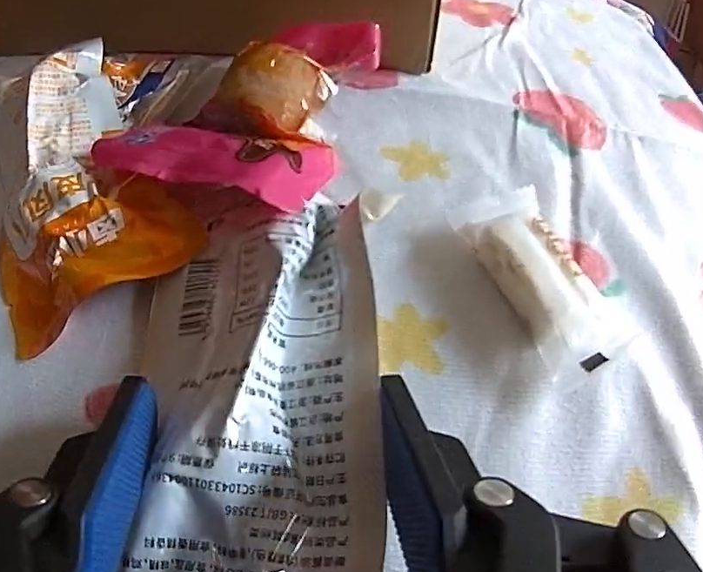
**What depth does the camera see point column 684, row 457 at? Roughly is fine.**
Approx. 10 centimetres

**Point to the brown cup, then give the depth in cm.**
The camera can't see the brown cup from here.

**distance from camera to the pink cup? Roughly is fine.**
I don't see the pink cup anywhere in the frame.

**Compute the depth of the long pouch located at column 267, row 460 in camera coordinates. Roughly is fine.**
Approx. 9 centimetres

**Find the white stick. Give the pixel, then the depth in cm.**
column 527, row 268, 12 centimetres

